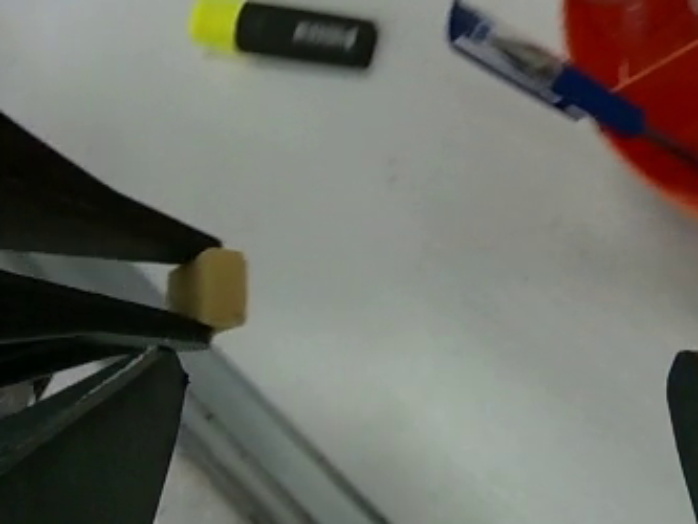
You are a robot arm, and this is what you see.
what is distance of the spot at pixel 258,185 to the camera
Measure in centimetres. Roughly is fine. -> 41 centimetres
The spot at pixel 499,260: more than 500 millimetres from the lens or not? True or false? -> false
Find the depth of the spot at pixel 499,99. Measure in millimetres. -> 351 millimetres
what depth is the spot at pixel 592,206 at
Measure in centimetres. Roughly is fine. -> 33 centimetres
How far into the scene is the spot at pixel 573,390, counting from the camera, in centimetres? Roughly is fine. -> 32 centimetres
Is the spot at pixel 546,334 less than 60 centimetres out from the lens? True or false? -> true
